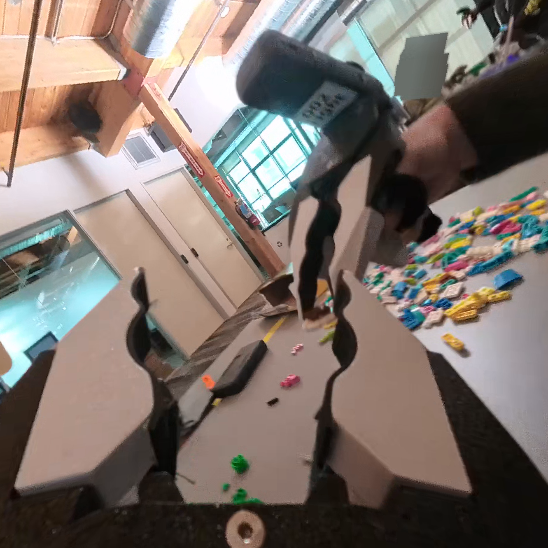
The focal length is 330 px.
Q: Now determine: the spot at pixel (x=412, y=321) or the spot at pixel (x=166, y=29), which is farther from the camera? Reply in plain English.
A: Of the pair the spot at pixel (x=412, y=321) and the spot at pixel (x=166, y=29), the one farther out is the spot at pixel (x=166, y=29).
Q: Tell me if the spot at pixel (x=516, y=409) is farther away than the spot at pixel (x=62, y=427). Answer yes or no.
A: Yes.
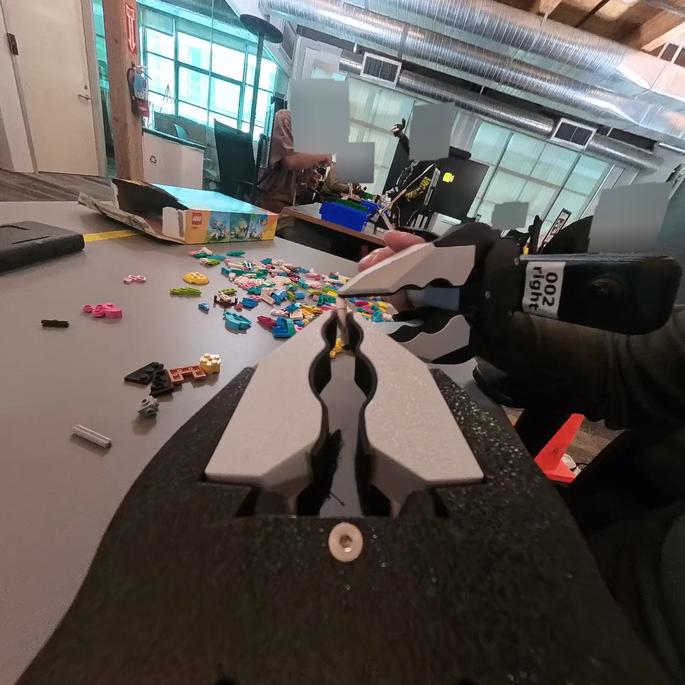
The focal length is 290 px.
Q: Now determine: the spot at pixel (x=599, y=363) or the spot at pixel (x=488, y=460), which is farther from the camera? Reply in plain English.
A: Of the pair the spot at pixel (x=599, y=363) and the spot at pixel (x=488, y=460), the one farther out is the spot at pixel (x=599, y=363).
Q: Tell me if the spot at pixel (x=165, y=88) is farther away than the spot at pixel (x=677, y=125). Answer yes or no.
A: Yes.
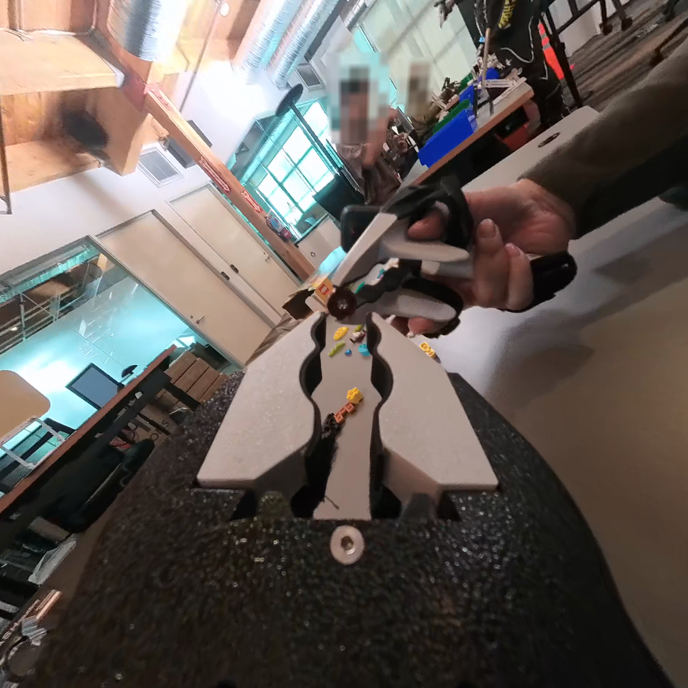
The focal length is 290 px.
Q: Now determine: the spot at pixel (x=173, y=28) or the spot at pixel (x=177, y=316), which is farther from the camera? Reply in plain English.
A: Of the pair the spot at pixel (x=173, y=28) and the spot at pixel (x=177, y=316), the one farther out is the spot at pixel (x=177, y=316).
Q: Tell me if the spot at pixel (x=278, y=31) is farther away than the spot at pixel (x=418, y=388). Answer yes or no.
A: Yes.
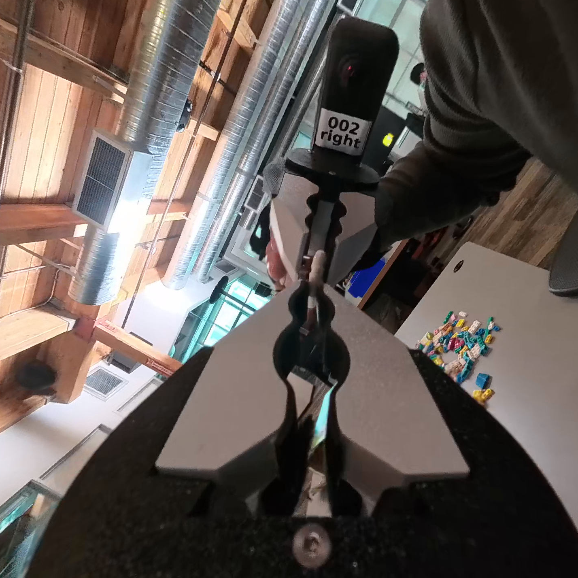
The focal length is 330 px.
Q: Now determine: the spot at pixel (x=50, y=44) or the spot at pixel (x=470, y=42), which is farther from the camera? Reply in plain English.
A: Of the pair the spot at pixel (x=50, y=44) and the spot at pixel (x=470, y=42), the one farther out is the spot at pixel (x=50, y=44).
Q: Tell me if the spot at pixel (x=86, y=245) is farther away than the spot at pixel (x=414, y=278). Answer yes or no.
A: Yes.
